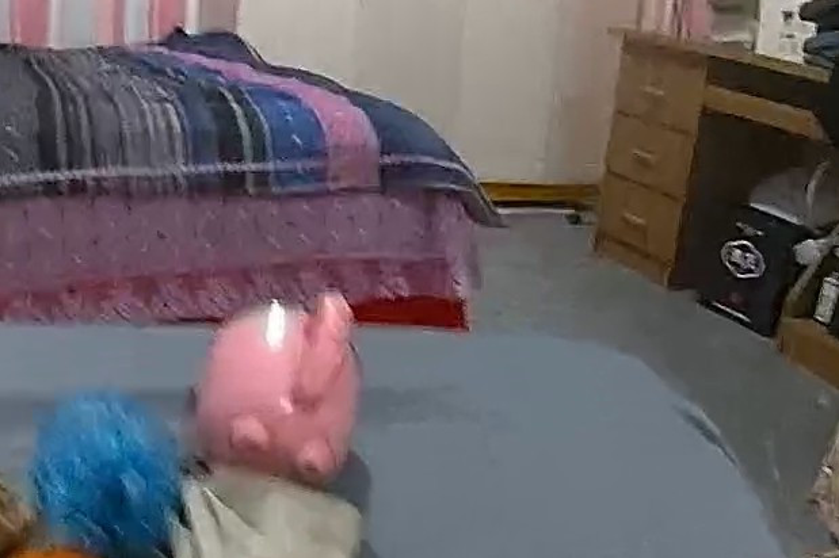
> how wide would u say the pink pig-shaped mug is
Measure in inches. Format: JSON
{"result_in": 2.9}
